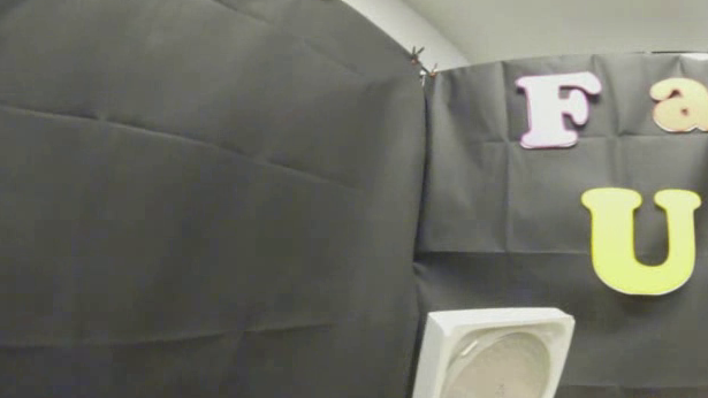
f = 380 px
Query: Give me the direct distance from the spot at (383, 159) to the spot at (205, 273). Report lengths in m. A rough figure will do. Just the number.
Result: 0.73
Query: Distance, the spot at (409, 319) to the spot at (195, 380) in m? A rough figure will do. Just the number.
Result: 0.77
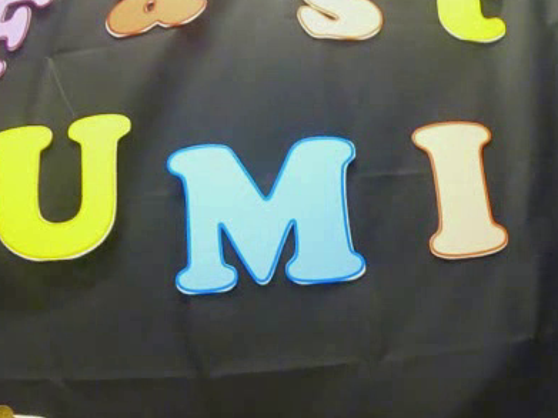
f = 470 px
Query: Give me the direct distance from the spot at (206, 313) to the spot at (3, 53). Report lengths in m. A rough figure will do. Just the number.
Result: 0.83
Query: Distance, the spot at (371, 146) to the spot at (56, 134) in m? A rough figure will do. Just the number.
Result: 0.65
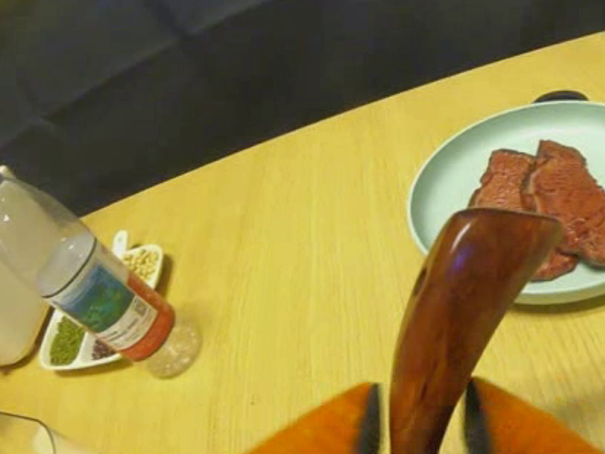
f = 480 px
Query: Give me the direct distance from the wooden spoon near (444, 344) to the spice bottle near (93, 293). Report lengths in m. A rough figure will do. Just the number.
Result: 0.26
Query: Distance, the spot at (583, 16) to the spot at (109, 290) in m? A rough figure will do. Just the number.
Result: 0.70
